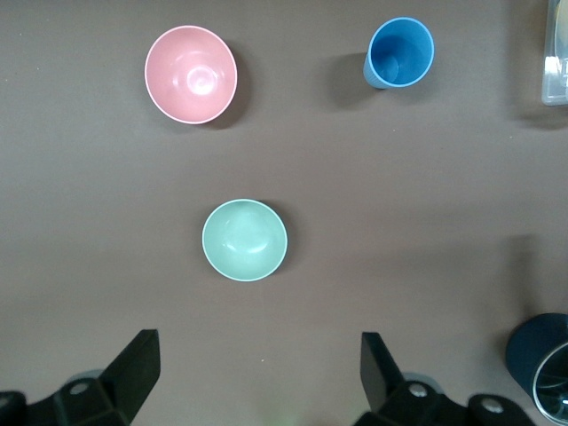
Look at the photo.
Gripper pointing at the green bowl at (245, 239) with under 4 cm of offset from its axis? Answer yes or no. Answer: no
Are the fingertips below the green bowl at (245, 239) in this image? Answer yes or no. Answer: Yes.
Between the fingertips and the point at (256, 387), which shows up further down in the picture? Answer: In the picture, the point at (256, 387) appears further down.
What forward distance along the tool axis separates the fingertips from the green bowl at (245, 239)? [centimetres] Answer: In the gripper's forward direction, the gap from the tips to the green bowl at (245, 239) measures 43.4 cm.
